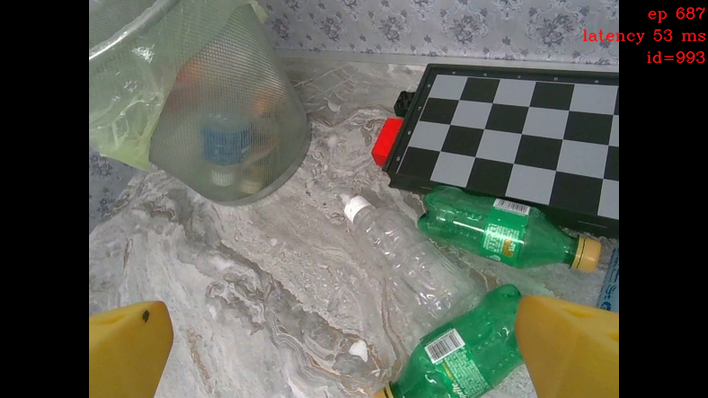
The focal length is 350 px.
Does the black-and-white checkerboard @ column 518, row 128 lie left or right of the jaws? Right.
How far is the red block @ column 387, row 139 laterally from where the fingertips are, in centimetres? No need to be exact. Right by 6 centimeters.
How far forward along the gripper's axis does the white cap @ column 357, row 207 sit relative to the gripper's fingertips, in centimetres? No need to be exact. 28 centimeters.
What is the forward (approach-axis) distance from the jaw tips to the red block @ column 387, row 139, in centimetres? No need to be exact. 37 centimeters.
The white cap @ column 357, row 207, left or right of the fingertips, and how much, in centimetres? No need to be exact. Right by 2 centimeters.
